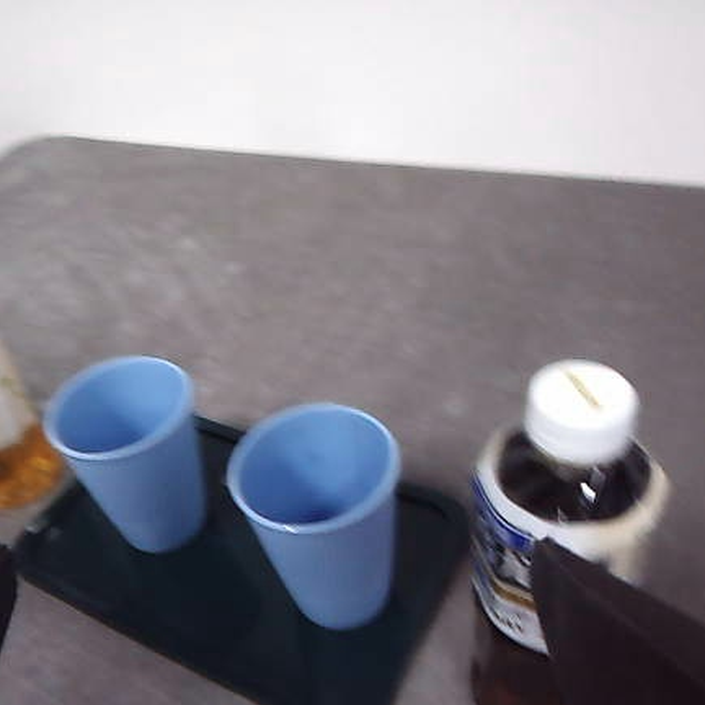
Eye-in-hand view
For the gripper to line up with the black tray near <211, 604>, what vertical move in the gripper's own frame is needed?
Answer:
20.3 centimetres down
my fingertips and the white cap near <580, 416>, less than 10 centimetres apart? Return a boolean.
Answer:
false
Ignoring left-right and up-down, how far ahead of the fingers along the tool axis is the blue cup near <312, 474>?
Answer:
26.2 centimetres
Where's the blue cup near <312, 474> relative to the claw, left or right?
Answer:
right
Tell me the gap between the fingertips and the dark tea bottle near <565, 477>.
Answer:
16.3 centimetres
How far forward, along the gripper's axis, is the black tray near <211, 604> from the tips of the jaws?
Answer:
25.4 centimetres
